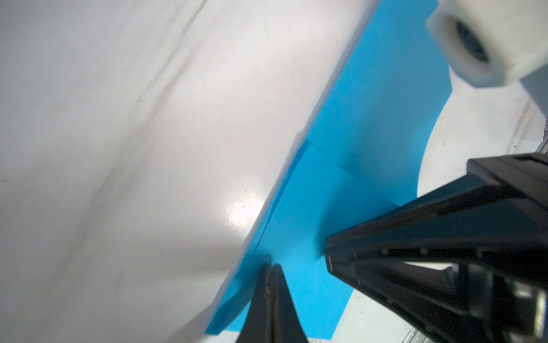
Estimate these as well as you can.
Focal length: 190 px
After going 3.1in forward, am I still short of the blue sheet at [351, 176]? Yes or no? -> No.
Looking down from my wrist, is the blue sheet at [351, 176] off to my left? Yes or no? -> No.
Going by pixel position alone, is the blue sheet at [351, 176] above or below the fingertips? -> Above.
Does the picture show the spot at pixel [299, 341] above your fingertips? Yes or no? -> No.
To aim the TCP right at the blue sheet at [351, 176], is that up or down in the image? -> Up.
